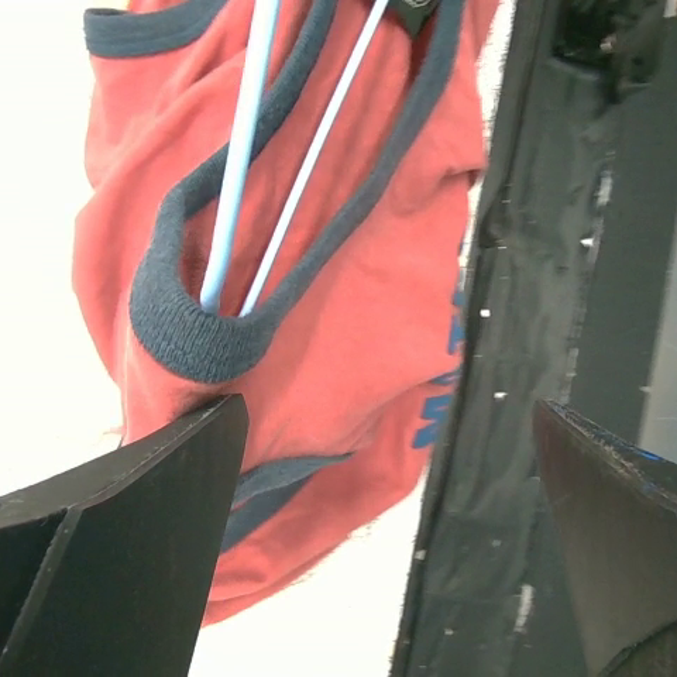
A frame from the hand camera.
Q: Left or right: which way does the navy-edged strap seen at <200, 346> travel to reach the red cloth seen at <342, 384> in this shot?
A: right
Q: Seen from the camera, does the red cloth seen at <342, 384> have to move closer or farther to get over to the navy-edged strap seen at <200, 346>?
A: closer
